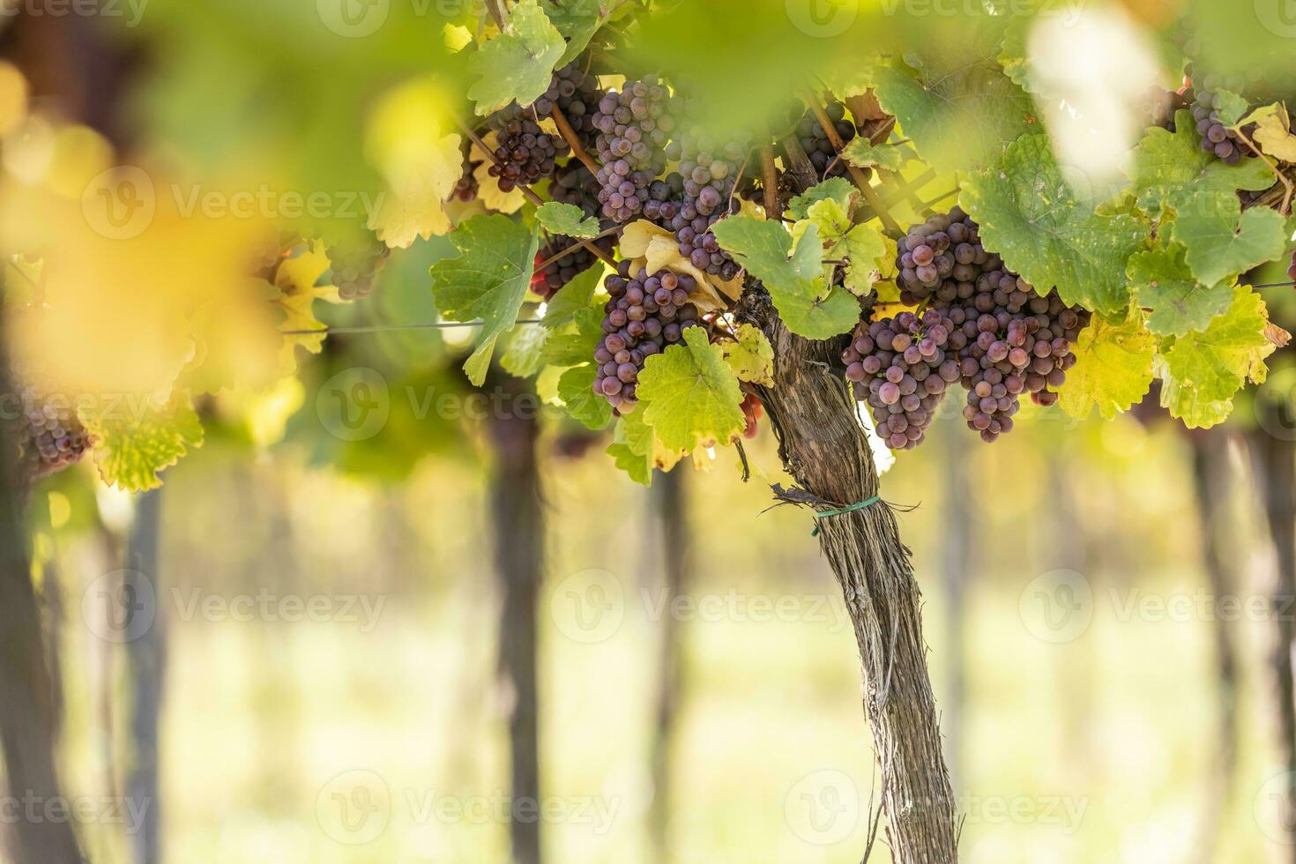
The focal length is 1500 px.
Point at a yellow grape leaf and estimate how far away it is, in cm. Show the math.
Pixel: (413, 162)
Edge pixels: (411, 245), (416, 80)
Apparent size = √((416 − 411)² + (245 − 80)²) = 165 px
True size ≈ 10.5 cm
Distance = focal length × true size ÷ apparent size = 1500 × 10.5 ÷ 165 = 95.5 cm
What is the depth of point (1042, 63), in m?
0.862
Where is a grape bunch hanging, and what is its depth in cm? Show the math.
Pixel: (962, 334)
Edge pixels: (848, 378), (1061, 298)
Apparent size = √((1061 − 848)² + (378 − 298)²) = 228 px
True size ≈ 14.2 cm
Distance = focal length × true size ÷ apparent size = 1500 × 14.2 ÷ 228 = 93.4 cm
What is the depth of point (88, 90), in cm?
57.7
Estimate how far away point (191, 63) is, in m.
0.566
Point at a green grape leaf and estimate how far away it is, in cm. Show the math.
Pixel: (1051, 228)
Edge pixels: (987, 168), (1128, 298)
Apparent size = √((1128 − 987)² + (298 − 168)²) = 192 px
True size ≈ 11.4 cm
Distance = focal length × true size ÷ apparent size = 1500 × 11.4 ÷ 192 = 89.1 cm
